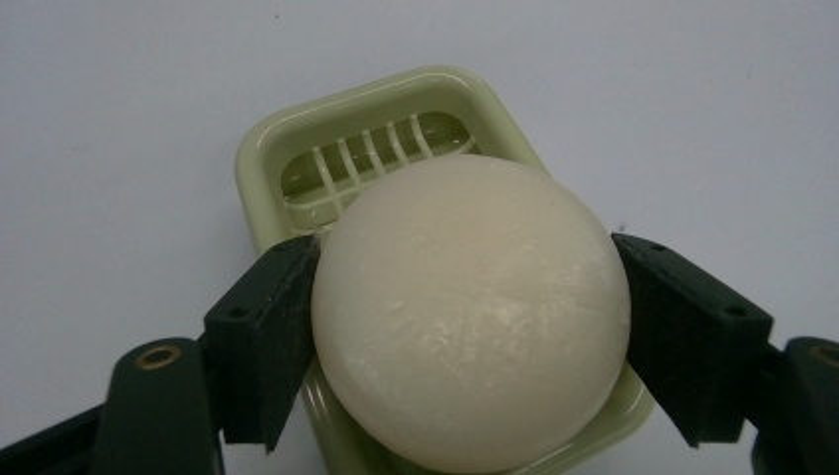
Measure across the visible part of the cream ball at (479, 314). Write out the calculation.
Physical size ≈ 5.8 cm
Edge pixels: (313, 314), (628, 314)
Apparent size = 628 − 313 = 315 px
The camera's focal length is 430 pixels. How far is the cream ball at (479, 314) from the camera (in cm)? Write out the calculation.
Depth = focal length × physical size / apparent size = 430 × 5.8 / 315 = 7.9 cm
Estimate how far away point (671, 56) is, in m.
0.19
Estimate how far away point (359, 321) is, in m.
0.07
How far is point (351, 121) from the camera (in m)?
0.14
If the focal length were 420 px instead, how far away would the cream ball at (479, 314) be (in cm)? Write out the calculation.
Depth = focal length × physical size / apparent size = 420 × 5.8 / 315 = 7.7 cm
